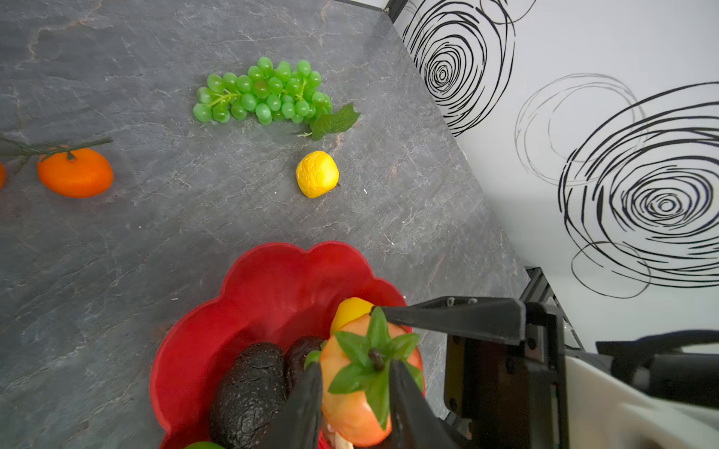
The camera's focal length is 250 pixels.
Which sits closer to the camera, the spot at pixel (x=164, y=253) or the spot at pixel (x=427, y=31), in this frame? The spot at pixel (x=164, y=253)
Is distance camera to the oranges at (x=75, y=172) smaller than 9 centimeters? No
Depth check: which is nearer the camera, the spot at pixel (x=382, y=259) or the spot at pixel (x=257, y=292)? The spot at pixel (x=257, y=292)
